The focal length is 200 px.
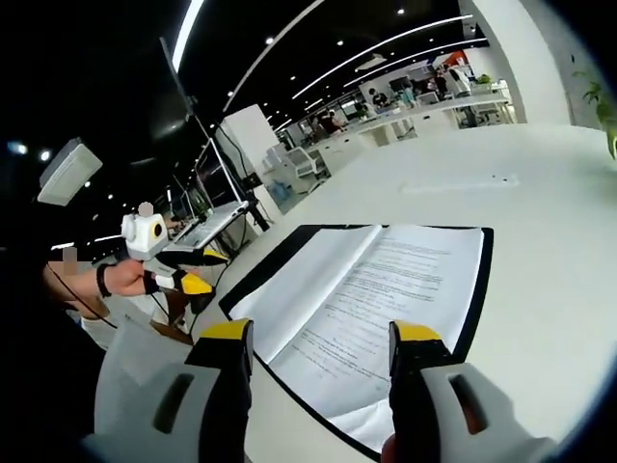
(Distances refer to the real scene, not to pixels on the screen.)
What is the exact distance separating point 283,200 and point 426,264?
3.986 m

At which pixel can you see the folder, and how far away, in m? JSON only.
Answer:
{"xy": [478, 300], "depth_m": 0.160}

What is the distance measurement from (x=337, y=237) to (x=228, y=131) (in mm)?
4613

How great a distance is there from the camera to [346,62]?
382.8 centimetres

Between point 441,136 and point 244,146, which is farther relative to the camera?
point 244,146

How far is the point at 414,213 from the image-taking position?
35.9cm

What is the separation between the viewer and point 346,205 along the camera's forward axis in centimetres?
54.8

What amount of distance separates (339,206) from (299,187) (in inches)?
131.23

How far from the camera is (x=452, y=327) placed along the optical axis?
0.499ft

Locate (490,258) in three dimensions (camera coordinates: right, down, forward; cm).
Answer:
(22.0, 2.9, 18.8)

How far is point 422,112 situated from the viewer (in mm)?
1720

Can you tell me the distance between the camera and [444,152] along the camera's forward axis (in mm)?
529

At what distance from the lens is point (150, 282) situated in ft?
0.832

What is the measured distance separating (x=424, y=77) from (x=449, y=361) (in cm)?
532.6

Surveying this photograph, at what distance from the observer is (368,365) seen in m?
0.167

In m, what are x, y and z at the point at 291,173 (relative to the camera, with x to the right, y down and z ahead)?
(-0.474, -1.167, 3.662)

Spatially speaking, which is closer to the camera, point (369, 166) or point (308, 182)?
point (369, 166)

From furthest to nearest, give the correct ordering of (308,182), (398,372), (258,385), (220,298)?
1. (308,182)
2. (220,298)
3. (258,385)
4. (398,372)
